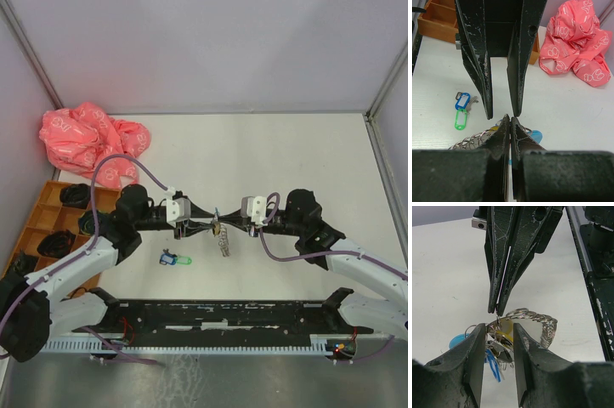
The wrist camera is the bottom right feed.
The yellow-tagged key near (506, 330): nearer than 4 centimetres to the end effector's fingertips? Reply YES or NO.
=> YES
